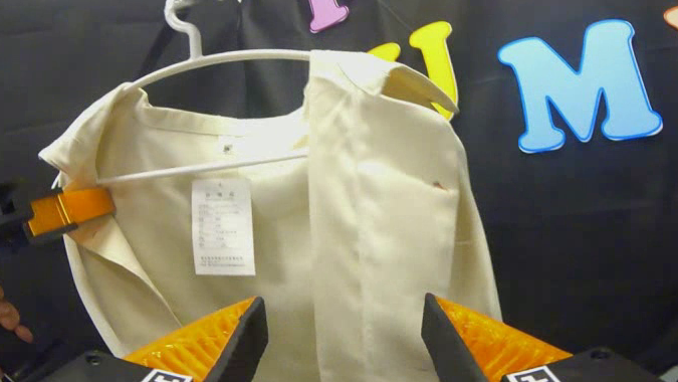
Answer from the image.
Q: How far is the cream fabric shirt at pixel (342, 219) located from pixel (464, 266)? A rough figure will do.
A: 10 cm
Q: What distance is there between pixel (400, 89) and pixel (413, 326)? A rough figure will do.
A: 20 cm
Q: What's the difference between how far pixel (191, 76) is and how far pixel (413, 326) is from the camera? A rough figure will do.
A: 87 cm
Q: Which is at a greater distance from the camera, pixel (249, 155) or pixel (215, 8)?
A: pixel (215, 8)
